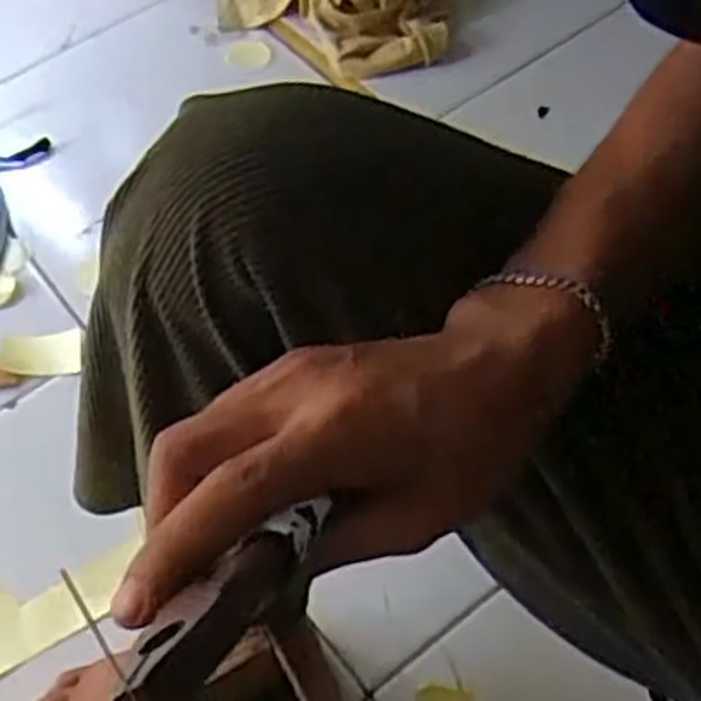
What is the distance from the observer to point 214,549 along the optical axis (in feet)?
0.897

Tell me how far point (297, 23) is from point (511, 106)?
0.272m

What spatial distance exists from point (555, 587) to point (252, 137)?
26.1 cm

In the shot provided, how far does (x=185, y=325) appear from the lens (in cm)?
42.6

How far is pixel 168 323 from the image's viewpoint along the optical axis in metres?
0.424

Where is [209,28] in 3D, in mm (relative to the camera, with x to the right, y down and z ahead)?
(-171, -393, 1184)

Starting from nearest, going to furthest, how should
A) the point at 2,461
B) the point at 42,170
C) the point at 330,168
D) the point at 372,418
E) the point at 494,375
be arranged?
the point at 372,418 → the point at 494,375 → the point at 330,168 → the point at 2,461 → the point at 42,170

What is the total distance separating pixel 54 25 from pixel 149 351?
88.0cm

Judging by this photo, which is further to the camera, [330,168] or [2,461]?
[2,461]

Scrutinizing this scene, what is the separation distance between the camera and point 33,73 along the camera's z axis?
1.135 meters

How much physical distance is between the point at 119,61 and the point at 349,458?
0.968m

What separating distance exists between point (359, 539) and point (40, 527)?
0.586 meters

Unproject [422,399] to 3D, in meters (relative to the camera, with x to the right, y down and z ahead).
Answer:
(0.023, 0.016, 0.329)

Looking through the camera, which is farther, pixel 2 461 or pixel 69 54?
pixel 69 54

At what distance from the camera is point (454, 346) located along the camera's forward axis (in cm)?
35.1

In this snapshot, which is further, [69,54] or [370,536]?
[69,54]

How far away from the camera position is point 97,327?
1.604 feet

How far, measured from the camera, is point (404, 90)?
1.071m

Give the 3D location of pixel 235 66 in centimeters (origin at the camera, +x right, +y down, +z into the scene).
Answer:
(-13.0, -32.2, 110.5)

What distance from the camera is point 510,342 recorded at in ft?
1.166

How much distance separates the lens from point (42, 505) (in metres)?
0.845

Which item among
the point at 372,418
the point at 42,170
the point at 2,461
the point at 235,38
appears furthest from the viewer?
the point at 235,38

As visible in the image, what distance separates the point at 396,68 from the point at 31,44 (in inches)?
17.36
